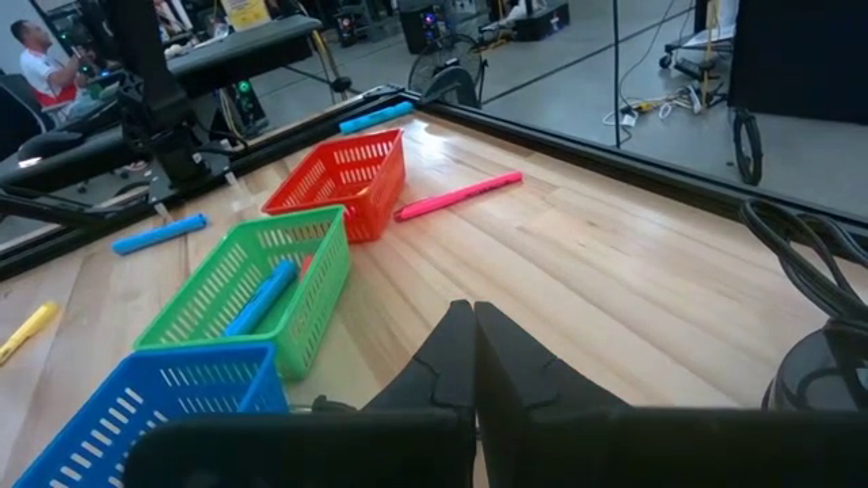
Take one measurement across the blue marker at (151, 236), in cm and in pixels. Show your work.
Actual span ~ 12.2 cm
Endpoints: (114, 249), (206, 219)
Apparent span = sqrt((206 - 114)**2 + (249 - 219)**2) = 97 px
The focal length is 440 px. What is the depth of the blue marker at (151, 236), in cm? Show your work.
Distance = focal length * actual span / apparent span = 440 * 12.2 / 97 = 55.3 cm
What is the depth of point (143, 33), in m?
0.54
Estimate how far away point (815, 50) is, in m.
1.75
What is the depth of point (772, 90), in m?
1.95
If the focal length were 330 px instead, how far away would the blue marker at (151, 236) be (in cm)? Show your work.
Distance = focal length * actual span / apparent span = 330 * 12.2 / 97 = 41.5 cm
